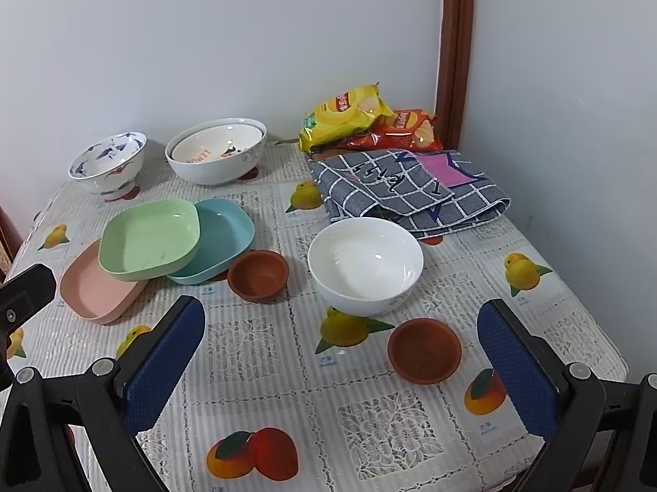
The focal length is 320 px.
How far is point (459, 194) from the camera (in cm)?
46.9
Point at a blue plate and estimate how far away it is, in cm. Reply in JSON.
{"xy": [225, 225], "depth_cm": 45.1}
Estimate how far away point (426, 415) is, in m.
0.245
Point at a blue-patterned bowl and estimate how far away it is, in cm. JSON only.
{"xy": [106, 161], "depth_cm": 55.7}
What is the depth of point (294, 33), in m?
0.584
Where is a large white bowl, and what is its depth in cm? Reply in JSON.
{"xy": [365, 263], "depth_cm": 38.7}
